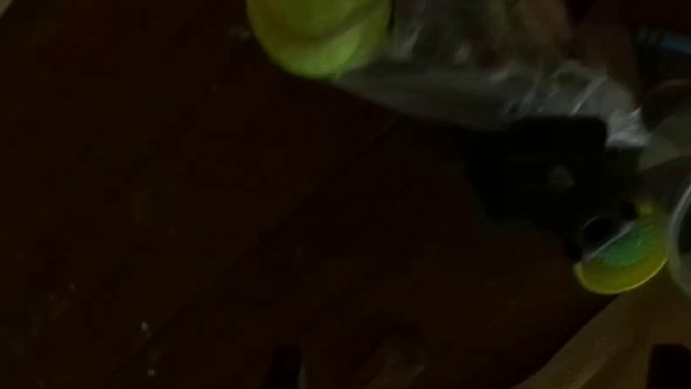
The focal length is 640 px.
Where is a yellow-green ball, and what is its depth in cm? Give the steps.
Location: (321, 18)
Edge pixels: (248, 22), (388, 22)
Span in pixels = 388 − 248 = 140 px
Physical span ≈ 6.0 cm
Depth = focal length × physical span / span in pixels = 640 × 6.0 / 140 = 27.4 cm
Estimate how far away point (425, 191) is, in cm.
38.0
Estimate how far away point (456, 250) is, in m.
0.406
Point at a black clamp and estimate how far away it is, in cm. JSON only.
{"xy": [539, 170], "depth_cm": 29.5}
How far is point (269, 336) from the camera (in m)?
0.430
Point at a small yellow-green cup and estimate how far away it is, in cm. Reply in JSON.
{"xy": [621, 267], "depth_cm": 38.2}
